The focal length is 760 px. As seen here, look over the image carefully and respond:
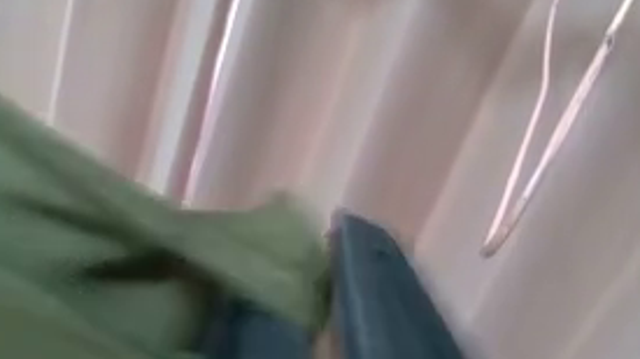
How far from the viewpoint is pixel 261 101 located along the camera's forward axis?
2.615ft

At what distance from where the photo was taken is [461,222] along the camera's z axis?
30.02 inches

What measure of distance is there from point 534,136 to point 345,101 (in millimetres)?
180

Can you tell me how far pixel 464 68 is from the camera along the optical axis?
2.312 ft

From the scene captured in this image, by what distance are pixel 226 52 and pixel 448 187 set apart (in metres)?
0.262

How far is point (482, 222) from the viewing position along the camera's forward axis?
2.472 feet

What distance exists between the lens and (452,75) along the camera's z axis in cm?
71.2

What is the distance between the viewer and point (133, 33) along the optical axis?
0.826 m

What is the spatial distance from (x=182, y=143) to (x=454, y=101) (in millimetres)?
313

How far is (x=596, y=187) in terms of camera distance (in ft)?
2.288

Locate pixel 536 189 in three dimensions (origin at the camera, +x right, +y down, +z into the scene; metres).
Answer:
(0.199, 0.012, 0.721)

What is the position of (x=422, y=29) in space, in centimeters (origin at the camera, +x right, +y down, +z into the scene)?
(9.0, -13.1, 70.7)

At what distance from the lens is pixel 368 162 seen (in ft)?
2.552

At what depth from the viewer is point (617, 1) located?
636 millimetres

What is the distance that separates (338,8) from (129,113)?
0.936ft

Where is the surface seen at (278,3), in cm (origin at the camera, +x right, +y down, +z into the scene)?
(-4.1, -16.6, 74.9)

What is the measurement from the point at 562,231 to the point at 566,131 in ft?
0.326

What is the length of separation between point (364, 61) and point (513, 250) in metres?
0.232
